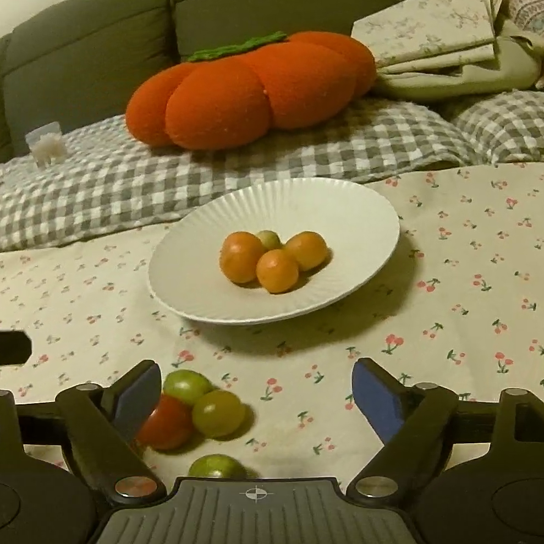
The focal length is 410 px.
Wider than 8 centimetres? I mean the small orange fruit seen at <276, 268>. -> no
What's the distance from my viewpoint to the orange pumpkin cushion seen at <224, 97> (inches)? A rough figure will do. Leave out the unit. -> 17
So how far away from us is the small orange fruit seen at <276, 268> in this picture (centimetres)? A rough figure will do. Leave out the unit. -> 31
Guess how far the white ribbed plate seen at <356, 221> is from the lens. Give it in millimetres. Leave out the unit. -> 353
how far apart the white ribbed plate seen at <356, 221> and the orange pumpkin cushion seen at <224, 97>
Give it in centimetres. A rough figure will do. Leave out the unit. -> 21
